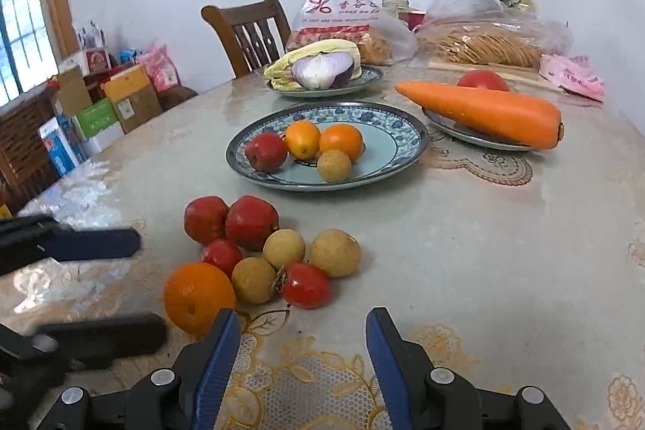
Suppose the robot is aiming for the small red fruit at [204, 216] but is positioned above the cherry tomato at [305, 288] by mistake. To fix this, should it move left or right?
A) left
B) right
A
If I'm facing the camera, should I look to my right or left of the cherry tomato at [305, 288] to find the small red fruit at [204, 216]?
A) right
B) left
A
